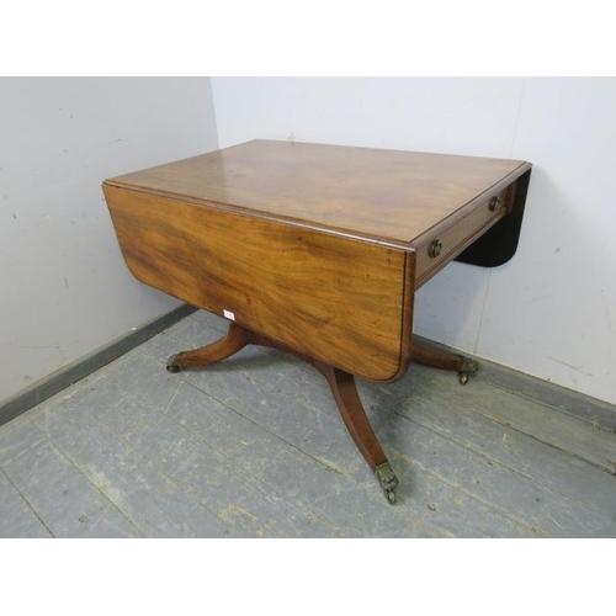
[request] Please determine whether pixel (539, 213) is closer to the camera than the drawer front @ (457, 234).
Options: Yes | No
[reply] No
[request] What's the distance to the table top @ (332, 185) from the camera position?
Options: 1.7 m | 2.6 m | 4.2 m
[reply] 1.7 m
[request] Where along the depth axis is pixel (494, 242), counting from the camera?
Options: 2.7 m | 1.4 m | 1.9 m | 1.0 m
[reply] 1.9 m
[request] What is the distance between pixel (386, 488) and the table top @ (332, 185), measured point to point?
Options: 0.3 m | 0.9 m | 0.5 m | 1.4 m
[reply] 0.9 m
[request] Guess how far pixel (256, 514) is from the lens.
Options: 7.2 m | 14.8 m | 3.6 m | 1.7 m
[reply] 1.7 m
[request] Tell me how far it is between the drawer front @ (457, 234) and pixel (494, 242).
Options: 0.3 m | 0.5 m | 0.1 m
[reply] 0.5 m
